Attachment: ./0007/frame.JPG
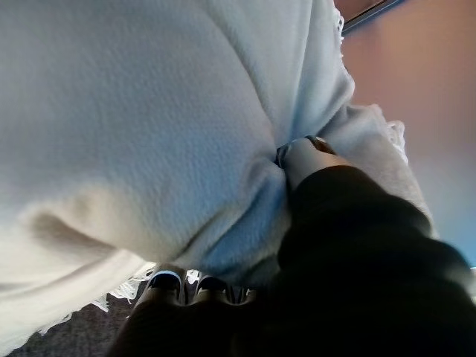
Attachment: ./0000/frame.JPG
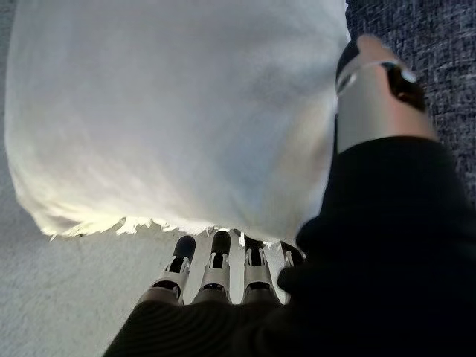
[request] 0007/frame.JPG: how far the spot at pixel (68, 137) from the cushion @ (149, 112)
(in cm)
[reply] 1.8
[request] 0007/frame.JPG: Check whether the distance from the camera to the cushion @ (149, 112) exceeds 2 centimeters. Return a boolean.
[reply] true
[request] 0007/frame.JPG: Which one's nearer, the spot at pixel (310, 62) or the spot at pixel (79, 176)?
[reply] spot at pixel (79, 176)
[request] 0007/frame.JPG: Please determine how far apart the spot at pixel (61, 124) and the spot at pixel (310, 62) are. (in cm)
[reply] 8.3
